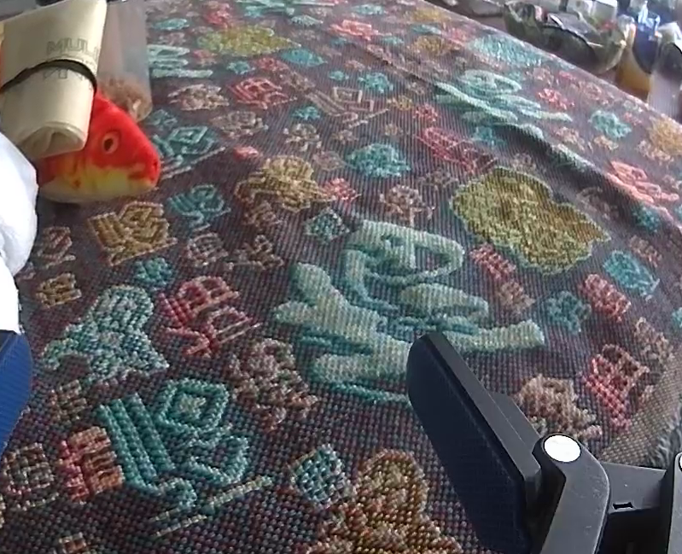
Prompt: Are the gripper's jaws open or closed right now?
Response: The gripper is open.

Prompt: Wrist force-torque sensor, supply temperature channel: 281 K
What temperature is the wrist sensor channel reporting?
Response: 281 K

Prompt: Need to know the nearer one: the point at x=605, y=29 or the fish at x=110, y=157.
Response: the fish

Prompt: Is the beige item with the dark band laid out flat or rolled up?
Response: Rolled up

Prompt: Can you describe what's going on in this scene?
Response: A robot gripper is over a large surface covered with a dark woven fabric patterned with teal, gold and red character-like designs. At the left are a red and yellow toy fish, a beige rolled item held by a dark band, and something white. Assorted clutter is visible in the background at the top right.

